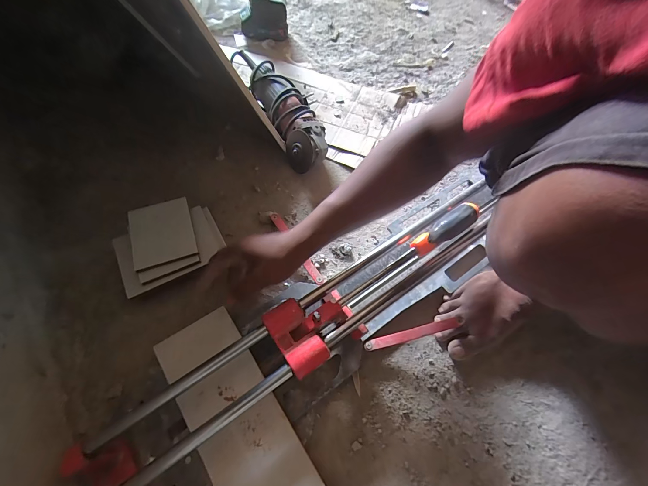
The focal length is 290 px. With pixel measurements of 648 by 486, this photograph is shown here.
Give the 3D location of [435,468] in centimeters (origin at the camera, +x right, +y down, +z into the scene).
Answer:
(13.9, 28.0, 36.3)

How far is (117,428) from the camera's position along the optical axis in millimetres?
299

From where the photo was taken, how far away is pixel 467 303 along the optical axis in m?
0.438

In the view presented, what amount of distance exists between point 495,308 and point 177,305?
46.4cm

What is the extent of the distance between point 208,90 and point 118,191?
0.320m

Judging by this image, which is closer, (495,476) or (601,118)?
(601,118)

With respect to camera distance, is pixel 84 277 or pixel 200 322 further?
pixel 84 277

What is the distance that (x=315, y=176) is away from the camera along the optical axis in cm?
56.8

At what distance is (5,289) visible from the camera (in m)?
0.351

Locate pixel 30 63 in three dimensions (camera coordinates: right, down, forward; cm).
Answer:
(-58.4, -35.6, 58.2)

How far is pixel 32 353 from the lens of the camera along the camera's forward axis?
335mm

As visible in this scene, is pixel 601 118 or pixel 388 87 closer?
pixel 601 118

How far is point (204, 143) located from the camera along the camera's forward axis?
62.8cm

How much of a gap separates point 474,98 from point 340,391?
1.220 ft

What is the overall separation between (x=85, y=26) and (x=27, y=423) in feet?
2.146

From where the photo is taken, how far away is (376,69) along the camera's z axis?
0.753 metres

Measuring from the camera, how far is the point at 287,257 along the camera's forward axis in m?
0.346

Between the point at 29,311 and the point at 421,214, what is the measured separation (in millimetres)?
592

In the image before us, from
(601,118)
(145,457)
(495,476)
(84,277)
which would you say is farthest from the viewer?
(84,277)

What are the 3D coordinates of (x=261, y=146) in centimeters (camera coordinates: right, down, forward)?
(-13.1, -20.1, 61.2)

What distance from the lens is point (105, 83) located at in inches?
25.23

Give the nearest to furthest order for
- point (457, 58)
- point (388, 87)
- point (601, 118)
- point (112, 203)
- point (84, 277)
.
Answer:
point (601, 118), point (84, 277), point (112, 203), point (388, 87), point (457, 58)

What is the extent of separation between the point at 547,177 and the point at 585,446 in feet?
1.484
